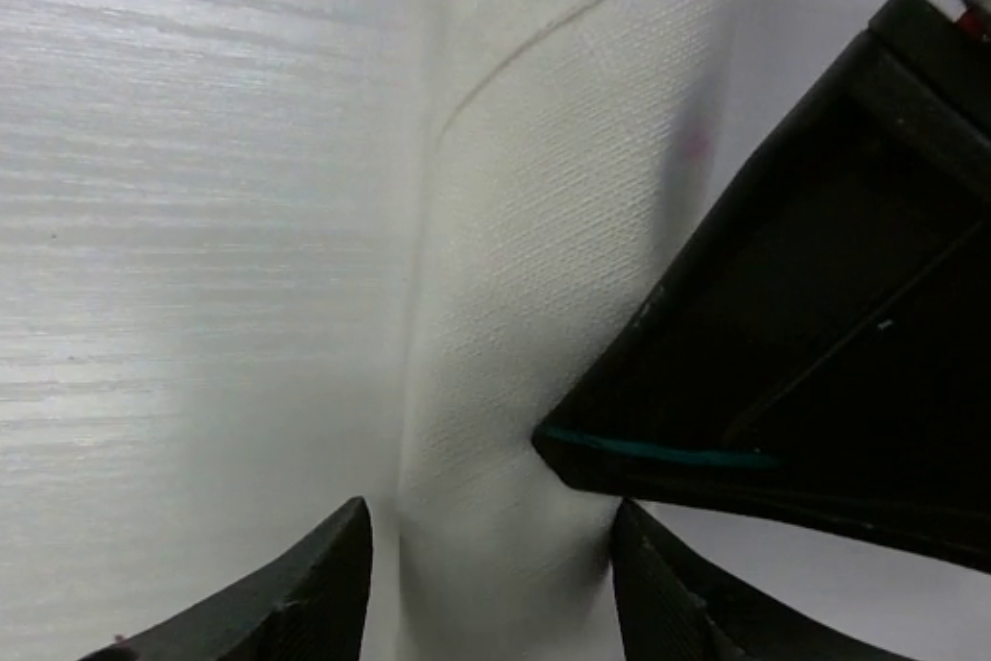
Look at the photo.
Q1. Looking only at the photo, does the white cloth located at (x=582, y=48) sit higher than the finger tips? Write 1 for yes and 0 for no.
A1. 1.

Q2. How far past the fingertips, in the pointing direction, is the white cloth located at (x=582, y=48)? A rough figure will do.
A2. 4 cm.

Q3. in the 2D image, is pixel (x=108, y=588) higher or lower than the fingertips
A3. Lower.

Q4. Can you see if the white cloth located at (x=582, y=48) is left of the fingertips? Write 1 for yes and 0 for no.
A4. 0

